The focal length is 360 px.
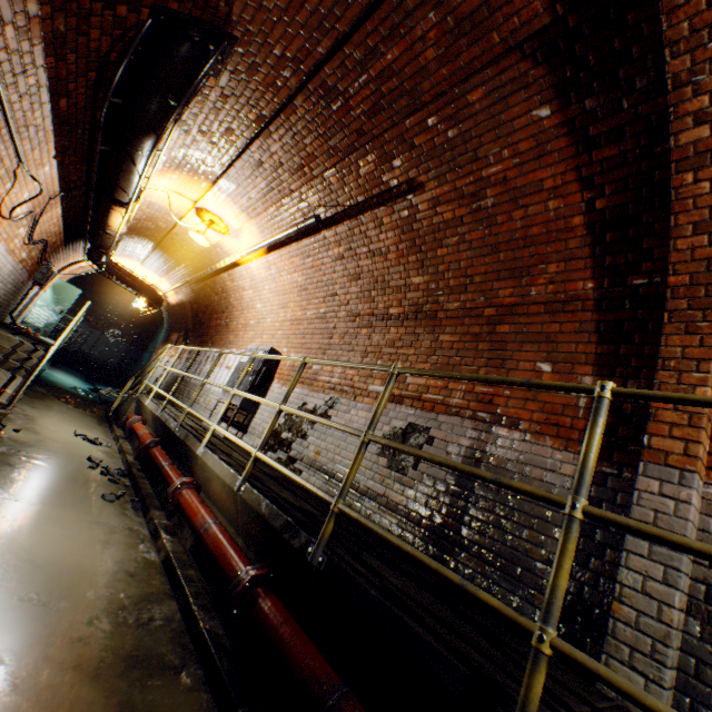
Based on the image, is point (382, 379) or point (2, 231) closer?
point (382, 379)

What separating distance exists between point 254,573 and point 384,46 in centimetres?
430

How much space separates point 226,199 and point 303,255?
1.69 metres

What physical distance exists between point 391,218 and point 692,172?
116 inches

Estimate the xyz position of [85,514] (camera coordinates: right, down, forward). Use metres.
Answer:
(-2.67, 1.56, 3.51)

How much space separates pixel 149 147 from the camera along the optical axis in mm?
3992

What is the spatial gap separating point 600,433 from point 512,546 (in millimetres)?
1724

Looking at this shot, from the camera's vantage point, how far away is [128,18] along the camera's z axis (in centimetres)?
304

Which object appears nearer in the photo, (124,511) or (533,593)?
(533,593)

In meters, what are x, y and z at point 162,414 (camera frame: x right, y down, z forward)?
(-3.23, 0.98, 5.96)

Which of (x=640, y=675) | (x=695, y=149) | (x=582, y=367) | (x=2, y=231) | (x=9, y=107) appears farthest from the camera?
(x=2, y=231)

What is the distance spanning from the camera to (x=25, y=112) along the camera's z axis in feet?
11.6

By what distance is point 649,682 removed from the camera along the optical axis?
1802mm

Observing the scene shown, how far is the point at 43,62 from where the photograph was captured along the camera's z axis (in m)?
3.11

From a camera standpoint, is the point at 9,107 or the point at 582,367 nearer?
the point at 582,367

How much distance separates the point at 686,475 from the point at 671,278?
1314 millimetres

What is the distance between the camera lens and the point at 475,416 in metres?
3.47

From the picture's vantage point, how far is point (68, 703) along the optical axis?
164 cm

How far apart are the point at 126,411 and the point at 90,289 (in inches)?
596

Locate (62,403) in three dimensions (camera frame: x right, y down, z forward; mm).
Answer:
(-6883, 1110, 8359)

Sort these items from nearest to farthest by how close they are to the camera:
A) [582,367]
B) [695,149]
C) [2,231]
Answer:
[695,149] → [582,367] → [2,231]

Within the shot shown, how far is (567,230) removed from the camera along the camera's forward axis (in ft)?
10.3

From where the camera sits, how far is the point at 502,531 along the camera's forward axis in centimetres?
282
